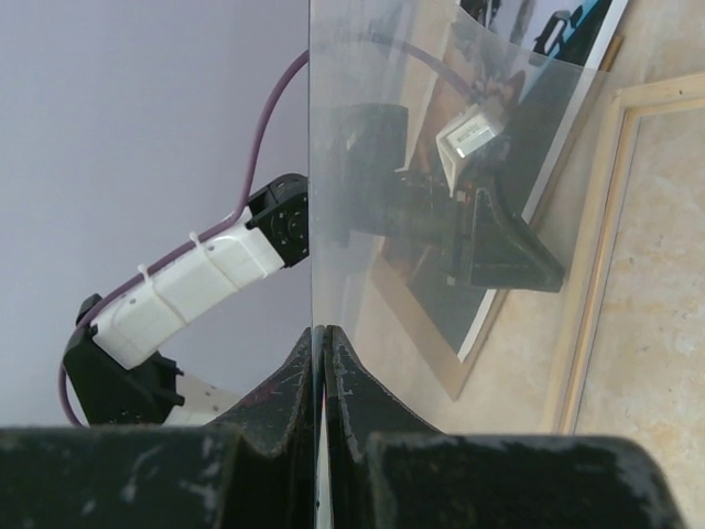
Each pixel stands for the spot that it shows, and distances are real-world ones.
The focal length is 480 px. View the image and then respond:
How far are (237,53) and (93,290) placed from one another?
0.440m

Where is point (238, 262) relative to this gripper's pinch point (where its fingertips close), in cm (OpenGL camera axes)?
(-9.4, 2.3, -27.6)

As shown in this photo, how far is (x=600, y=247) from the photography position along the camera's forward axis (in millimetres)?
408

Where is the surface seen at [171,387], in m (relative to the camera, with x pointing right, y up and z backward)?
(-0.183, -0.124, -0.472)

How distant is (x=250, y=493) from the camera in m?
0.040

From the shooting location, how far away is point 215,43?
2.380 feet

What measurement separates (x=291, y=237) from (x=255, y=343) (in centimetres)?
48.7

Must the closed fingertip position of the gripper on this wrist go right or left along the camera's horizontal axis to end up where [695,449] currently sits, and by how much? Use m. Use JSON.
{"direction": "right", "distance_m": 0.241}

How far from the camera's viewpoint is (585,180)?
1.414 ft

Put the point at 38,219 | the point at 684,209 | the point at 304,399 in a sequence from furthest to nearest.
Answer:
the point at 38,219
the point at 684,209
the point at 304,399

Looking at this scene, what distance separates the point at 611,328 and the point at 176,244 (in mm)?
636

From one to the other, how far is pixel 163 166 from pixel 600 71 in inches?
23.85

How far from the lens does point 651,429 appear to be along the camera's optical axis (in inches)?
13.89

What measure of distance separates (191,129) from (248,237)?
1.343ft

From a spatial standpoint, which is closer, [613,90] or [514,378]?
[613,90]

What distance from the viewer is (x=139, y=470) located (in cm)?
3.1

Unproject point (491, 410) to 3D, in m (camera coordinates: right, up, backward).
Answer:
(0.149, -0.156, -0.513)

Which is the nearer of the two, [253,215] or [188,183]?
[253,215]

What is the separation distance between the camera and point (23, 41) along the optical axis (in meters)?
0.639

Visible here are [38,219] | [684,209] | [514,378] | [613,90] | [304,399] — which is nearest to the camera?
[304,399]

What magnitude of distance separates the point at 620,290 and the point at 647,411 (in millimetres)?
94

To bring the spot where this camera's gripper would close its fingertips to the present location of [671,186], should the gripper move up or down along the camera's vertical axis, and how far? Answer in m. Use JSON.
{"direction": "up", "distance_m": 0.079}

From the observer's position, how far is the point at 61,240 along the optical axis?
71.3 centimetres

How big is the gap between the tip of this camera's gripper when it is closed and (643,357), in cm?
31.9

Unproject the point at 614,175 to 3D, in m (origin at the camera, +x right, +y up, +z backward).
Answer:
(0.219, 0.074, -0.404)

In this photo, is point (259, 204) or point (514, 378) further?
point (514, 378)

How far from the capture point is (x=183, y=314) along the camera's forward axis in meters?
0.432
